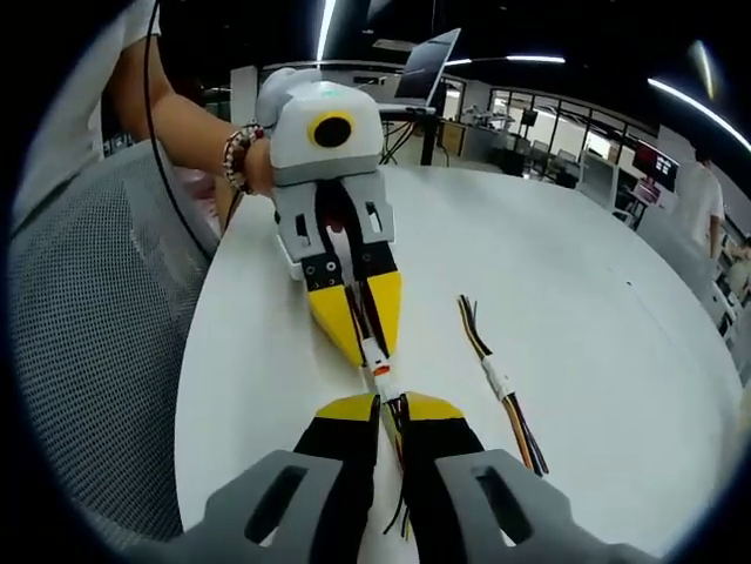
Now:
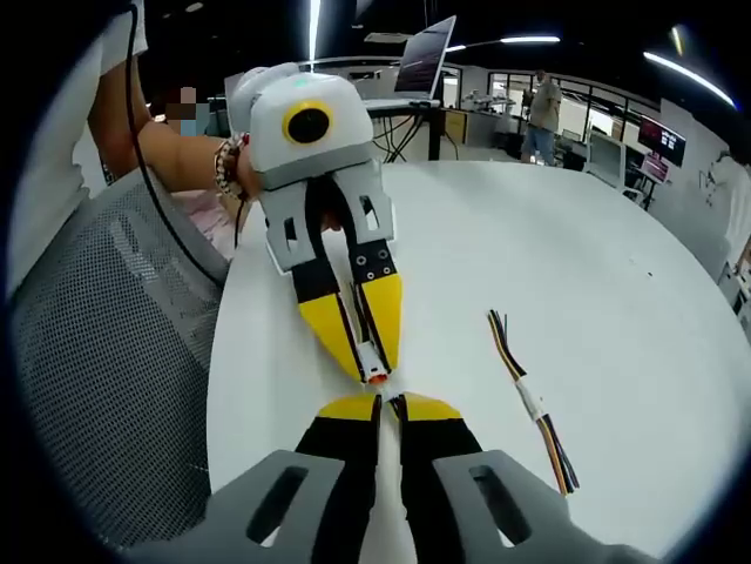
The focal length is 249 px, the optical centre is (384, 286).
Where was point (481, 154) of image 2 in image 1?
[474, 166]
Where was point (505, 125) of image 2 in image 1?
[502, 141]
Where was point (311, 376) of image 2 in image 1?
[286, 340]
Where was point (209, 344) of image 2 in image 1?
[194, 311]
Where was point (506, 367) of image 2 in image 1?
[472, 346]
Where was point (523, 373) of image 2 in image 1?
[489, 352]
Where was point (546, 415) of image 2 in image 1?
[511, 394]
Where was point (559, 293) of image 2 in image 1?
[531, 289]
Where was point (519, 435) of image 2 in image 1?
[484, 411]
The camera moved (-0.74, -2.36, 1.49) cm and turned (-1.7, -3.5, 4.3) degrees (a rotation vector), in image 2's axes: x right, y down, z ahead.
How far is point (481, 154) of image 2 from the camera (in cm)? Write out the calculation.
Same point in image 1: (474, 166)
Lens distortion: too large to triangulate
Estimated depth ≈ 351.8 cm
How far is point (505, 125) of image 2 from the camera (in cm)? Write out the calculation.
Same point in image 1: (502, 141)
Lens distortion: too large to triangulate
Estimated depth ≈ 363.3 cm
